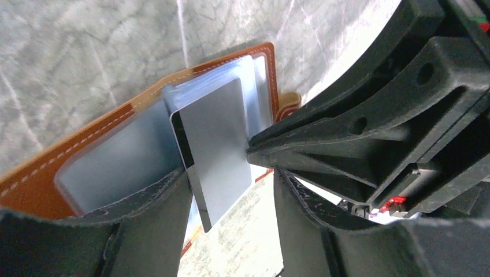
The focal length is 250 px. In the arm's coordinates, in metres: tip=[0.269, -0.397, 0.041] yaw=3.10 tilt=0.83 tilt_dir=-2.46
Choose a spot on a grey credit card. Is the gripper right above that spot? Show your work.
Grey credit card: pixel (216, 150)
Spot straight below the gripper: (225, 163)
Offset right in the image ≈ -0.006 m
Offset up in the image ≈ 0.011 m
Image right, in the arm's axes = (cos(yaw), sin(yaw)) = (cos(3.10), sin(3.10)) = (-0.999, 0.042)
Image up, in the arm's axes = (-sin(yaw), cos(yaw)) = (-0.042, -0.999)
Move = offset right · image right + offset up · image up = -0.006 · (-0.999, 0.042) + 0.011 · (-0.042, -0.999) = (0.006, -0.011) m
Goal = tip + move = (0.269, -0.397) + (0.006, -0.011) = (0.275, -0.408) m
Length of the move = √(0.006² + (-0.011)²) = 0.013 m
Lined up (within 0.02 m)? 0.013 < 0.02, so yes
